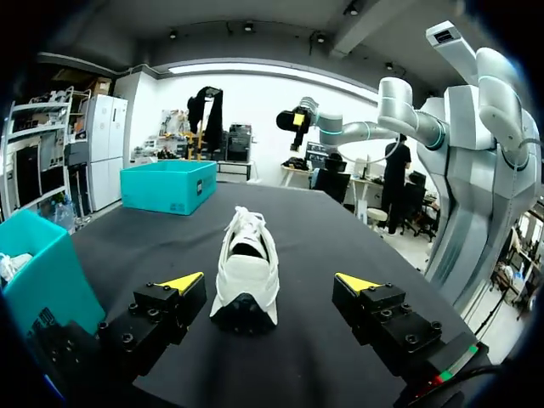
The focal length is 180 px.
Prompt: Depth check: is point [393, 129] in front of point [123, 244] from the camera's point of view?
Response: no

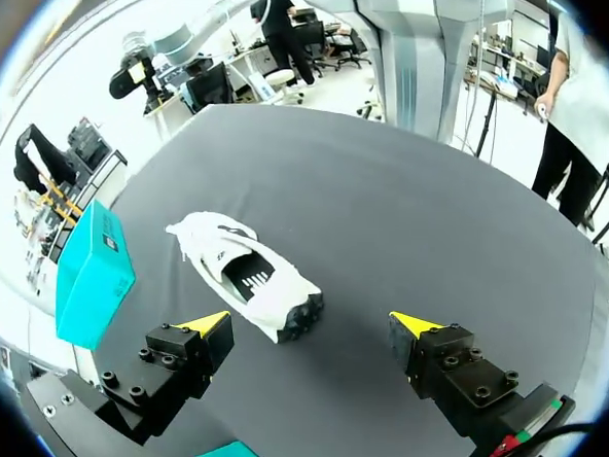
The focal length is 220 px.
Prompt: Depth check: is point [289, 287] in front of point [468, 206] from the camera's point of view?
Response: yes

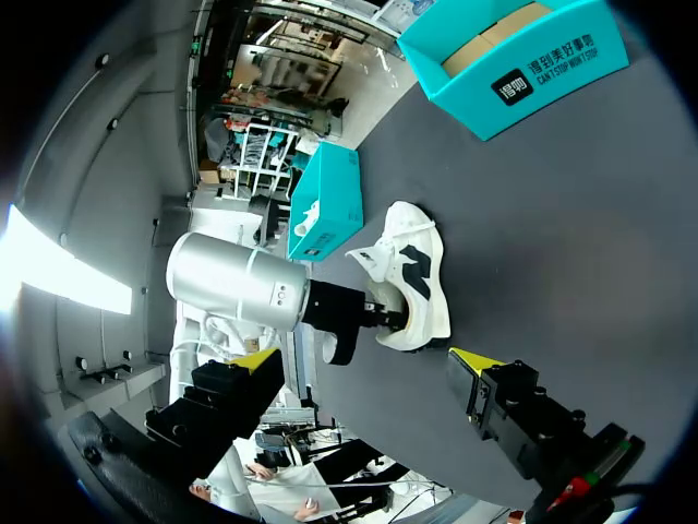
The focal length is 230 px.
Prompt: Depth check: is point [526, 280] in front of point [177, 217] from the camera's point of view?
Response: yes

